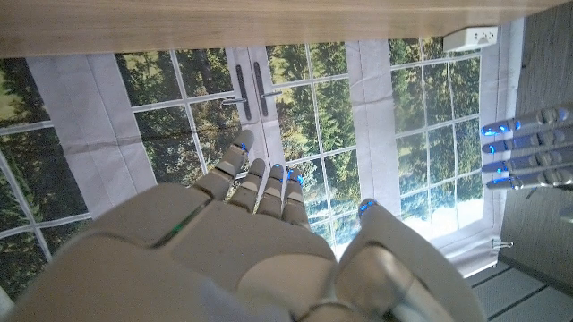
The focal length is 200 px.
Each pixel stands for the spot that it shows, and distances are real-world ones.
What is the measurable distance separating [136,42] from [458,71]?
929 mm

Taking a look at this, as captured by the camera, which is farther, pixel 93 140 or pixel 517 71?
pixel 517 71

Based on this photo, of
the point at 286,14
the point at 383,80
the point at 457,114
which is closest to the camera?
the point at 286,14

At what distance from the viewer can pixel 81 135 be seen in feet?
1.432

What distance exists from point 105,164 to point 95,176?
0.034m

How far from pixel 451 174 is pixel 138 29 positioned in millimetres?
983

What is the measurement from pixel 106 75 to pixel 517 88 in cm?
127.8

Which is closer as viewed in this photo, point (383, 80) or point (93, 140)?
point (93, 140)

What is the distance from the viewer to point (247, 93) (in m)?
0.513

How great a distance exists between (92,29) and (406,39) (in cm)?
75.8

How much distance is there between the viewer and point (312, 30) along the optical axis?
455 millimetres

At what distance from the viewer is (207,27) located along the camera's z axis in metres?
0.370

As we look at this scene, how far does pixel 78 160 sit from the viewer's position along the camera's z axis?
444mm

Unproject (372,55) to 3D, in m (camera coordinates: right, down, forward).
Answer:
(0.244, -0.308, 0.595)

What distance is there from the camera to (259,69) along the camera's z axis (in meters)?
0.510

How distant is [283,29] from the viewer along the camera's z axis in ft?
1.408

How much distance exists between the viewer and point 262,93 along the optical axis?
52.3cm

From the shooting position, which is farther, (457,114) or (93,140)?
(457,114)

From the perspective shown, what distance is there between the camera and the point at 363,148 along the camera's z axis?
2.078ft

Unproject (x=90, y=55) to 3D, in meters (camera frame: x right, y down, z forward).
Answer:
(-0.411, -0.215, 0.414)

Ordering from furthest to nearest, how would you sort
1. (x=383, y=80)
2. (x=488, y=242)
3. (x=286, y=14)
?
(x=488, y=242), (x=383, y=80), (x=286, y=14)

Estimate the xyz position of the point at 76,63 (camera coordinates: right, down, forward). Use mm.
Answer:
(-438, -199, 411)

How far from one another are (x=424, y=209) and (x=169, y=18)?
2.909 feet
